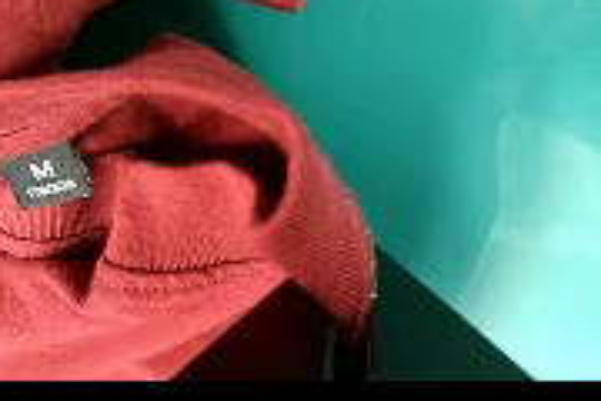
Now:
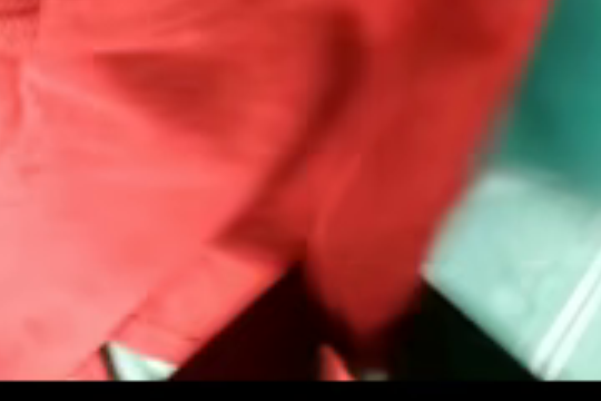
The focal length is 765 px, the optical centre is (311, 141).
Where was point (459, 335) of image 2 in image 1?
on the gripper
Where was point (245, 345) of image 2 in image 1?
on the gripper
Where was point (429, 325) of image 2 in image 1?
on the gripper
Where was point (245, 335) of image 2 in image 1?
on the gripper
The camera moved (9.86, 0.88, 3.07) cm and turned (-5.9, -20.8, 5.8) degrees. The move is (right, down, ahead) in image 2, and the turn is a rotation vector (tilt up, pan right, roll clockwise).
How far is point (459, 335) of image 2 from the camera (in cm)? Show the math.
Match in image 1: it moves with the camera, so can't triangulate
Depth ~ 11.7 cm
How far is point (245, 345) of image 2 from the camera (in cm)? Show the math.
Match in image 1: it moves with the camera, so can't triangulate
Depth ~ 11.5 cm
